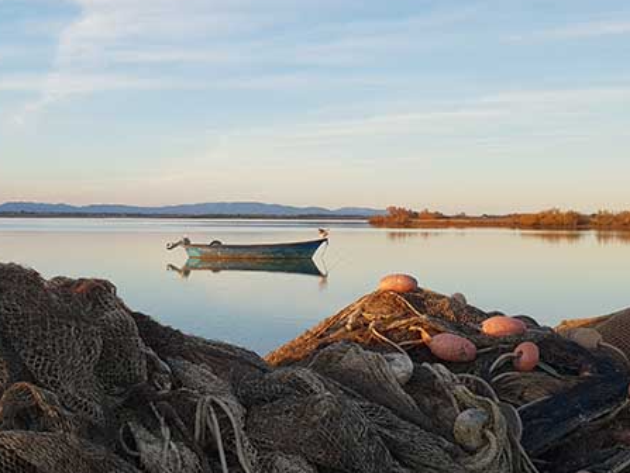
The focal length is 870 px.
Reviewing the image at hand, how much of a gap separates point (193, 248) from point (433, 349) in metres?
28.2

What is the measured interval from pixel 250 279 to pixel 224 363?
74.7 ft

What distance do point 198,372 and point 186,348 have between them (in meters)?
0.32

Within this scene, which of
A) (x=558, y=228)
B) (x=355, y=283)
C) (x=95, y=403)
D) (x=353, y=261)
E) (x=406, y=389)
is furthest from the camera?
(x=558, y=228)

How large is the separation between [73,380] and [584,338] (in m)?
2.75

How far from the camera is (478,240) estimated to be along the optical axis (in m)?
46.3

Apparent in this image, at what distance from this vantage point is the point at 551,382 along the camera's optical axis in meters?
3.66

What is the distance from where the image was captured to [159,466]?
90.8 inches

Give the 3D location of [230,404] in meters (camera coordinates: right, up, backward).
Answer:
(-0.25, -0.50, -2.57)

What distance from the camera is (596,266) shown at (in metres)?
26.8

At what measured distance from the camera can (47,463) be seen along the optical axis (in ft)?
6.86

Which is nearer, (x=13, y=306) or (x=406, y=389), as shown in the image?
(x=13, y=306)

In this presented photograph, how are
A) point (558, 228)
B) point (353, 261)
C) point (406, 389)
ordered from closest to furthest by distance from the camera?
point (406, 389), point (353, 261), point (558, 228)

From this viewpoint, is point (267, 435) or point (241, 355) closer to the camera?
point (267, 435)

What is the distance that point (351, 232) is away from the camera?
235 feet

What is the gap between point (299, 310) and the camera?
17.0 m

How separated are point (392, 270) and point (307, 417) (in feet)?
82.6

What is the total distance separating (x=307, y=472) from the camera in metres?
2.48

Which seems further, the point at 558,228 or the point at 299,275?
the point at 558,228

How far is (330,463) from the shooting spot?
8.23 ft

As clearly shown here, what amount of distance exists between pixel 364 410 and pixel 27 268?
1.19m

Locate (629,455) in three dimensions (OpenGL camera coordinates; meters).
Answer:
(1.09, -0.76, -3.08)

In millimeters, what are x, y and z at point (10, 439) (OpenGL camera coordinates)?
(-763, -511, -2129)
